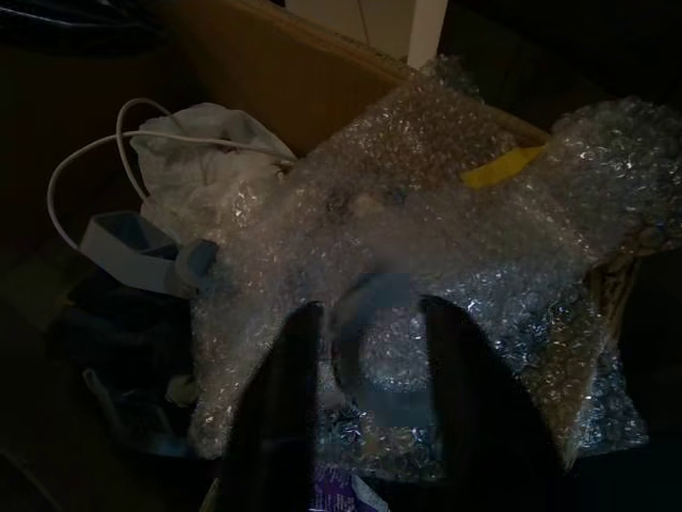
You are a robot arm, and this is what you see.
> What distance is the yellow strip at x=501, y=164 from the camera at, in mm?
Estimated at 229 millimeters.
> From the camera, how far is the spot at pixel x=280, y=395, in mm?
Looks like 77 millimeters.
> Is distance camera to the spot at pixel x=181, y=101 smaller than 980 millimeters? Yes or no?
yes
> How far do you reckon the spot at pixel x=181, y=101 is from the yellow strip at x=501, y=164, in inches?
They're about 13.9 inches apart.
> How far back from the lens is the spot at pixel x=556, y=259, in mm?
Its depth is about 197 millimeters.
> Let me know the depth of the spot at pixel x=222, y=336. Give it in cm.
The camera is 24.3 centimeters from the spot at pixel x=222, y=336.
